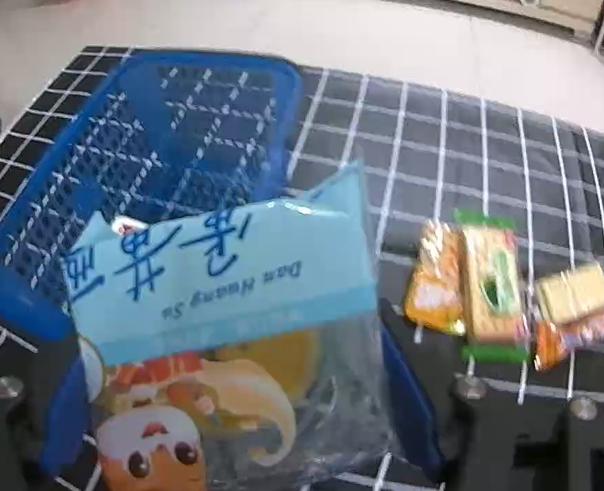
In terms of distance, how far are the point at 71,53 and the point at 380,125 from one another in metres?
1.291

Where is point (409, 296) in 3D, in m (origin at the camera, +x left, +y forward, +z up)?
(-0.078, 0.299, -0.038)

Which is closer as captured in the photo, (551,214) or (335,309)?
(335,309)

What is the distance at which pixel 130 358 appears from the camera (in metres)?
0.086

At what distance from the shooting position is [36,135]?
0.426 meters

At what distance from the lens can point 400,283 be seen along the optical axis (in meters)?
0.316

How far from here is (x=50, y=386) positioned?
0.075 meters

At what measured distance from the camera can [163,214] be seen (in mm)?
360

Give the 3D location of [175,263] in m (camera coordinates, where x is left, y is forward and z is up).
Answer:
(0.027, 0.089, -0.004)

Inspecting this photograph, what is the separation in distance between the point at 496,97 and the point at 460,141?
0.789 m

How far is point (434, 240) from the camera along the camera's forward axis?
31.9cm

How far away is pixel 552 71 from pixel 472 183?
1074mm

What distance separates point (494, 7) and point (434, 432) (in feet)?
5.000

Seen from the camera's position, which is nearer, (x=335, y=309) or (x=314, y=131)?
(x=335, y=309)

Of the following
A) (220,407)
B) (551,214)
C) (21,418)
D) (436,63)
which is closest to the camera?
(21,418)

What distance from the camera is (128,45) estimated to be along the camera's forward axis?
1193mm

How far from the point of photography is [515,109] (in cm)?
41.3

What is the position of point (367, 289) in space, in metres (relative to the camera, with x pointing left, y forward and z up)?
(-0.015, 0.095, -0.010)

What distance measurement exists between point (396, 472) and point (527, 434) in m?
0.205

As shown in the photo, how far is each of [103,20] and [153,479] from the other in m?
1.661

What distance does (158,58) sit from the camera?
29.8cm

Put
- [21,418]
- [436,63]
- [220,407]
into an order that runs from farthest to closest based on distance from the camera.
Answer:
1. [436,63]
2. [220,407]
3. [21,418]
